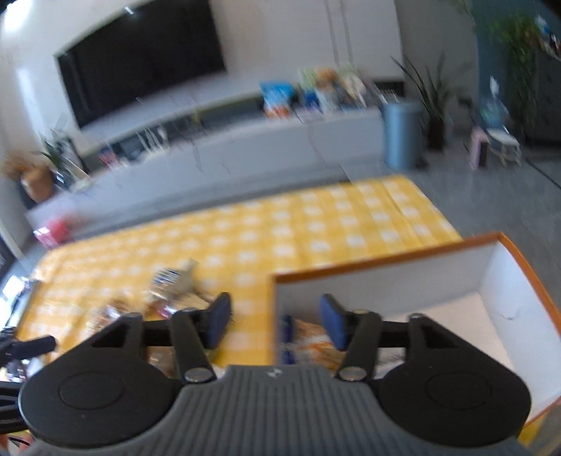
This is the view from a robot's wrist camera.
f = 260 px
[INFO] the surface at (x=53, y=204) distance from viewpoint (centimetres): 162
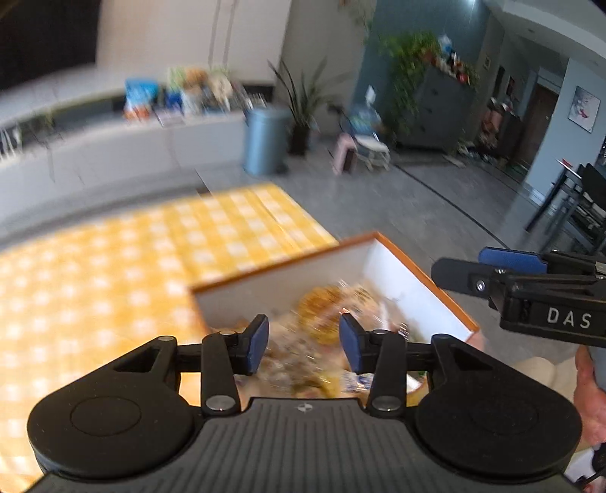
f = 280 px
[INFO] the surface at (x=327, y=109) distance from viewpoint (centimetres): 207
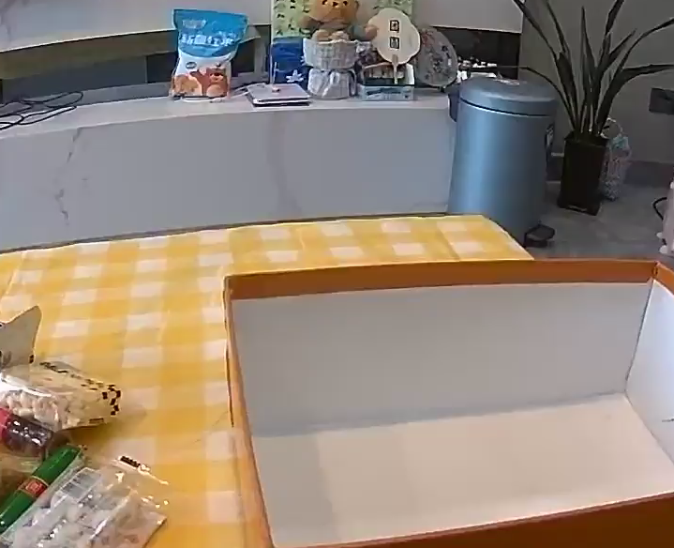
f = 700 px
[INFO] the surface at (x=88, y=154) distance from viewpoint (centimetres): 162
